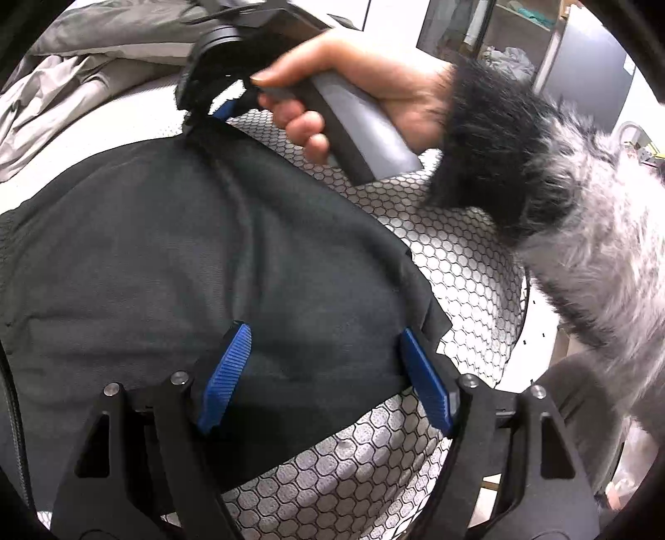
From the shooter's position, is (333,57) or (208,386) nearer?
(208,386)

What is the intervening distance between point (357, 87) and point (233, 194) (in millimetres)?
101

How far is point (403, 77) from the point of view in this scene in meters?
0.099

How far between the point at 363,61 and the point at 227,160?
114mm

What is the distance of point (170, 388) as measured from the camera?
6.4 centimetres

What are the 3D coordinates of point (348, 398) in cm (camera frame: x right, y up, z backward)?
(1.0, -6.0, -10.8)

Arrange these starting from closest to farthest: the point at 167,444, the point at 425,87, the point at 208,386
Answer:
1. the point at 167,444
2. the point at 208,386
3. the point at 425,87

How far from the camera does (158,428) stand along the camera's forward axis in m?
0.048

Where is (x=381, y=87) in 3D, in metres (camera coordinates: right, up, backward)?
(0.028, 0.094, -0.108)

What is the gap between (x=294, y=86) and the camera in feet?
0.404

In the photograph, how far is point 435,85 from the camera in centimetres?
9.6

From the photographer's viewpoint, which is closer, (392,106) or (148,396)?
(148,396)

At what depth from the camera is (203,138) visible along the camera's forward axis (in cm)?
17.3

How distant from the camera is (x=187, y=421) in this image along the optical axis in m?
0.054

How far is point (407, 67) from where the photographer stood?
0.314 feet

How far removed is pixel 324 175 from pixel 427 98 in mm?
104

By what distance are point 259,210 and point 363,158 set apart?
0.070 meters

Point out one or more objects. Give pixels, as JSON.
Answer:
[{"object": "hexagon-patterned cover", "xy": [457, 266]}, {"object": "dark grey pants", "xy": [207, 270]}, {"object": "furry grey-and-black sleeve", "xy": [560, 199]}]
